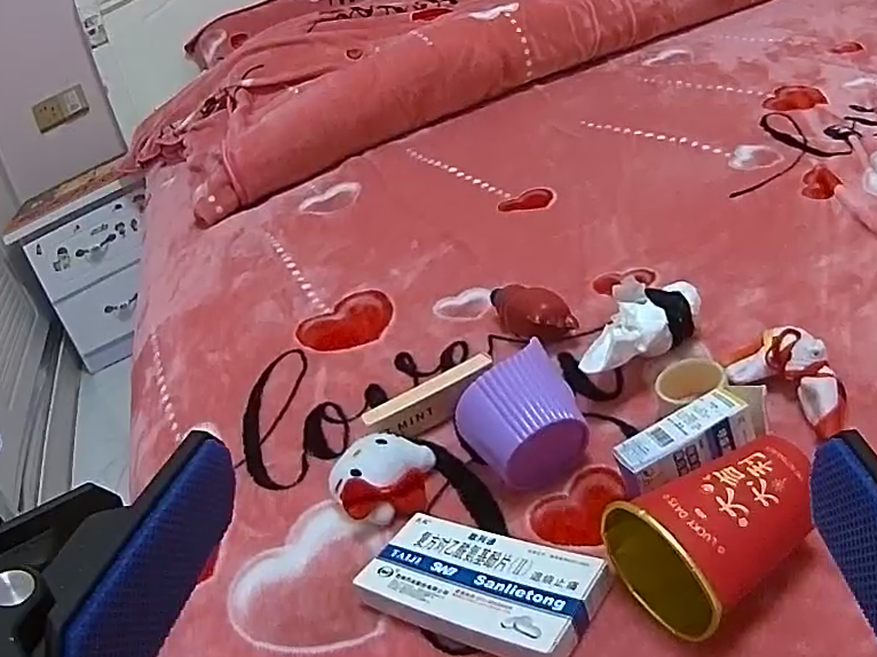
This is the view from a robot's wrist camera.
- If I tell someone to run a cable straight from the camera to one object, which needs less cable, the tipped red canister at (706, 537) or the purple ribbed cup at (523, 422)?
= the tipped red canister
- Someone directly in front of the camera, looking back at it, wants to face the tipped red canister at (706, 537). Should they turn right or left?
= left
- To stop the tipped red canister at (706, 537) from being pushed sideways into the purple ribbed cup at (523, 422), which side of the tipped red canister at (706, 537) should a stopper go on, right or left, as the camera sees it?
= left
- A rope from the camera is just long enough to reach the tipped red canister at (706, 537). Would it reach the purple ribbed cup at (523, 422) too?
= no
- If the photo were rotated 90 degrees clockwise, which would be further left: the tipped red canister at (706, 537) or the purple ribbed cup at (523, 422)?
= the tipped red canister
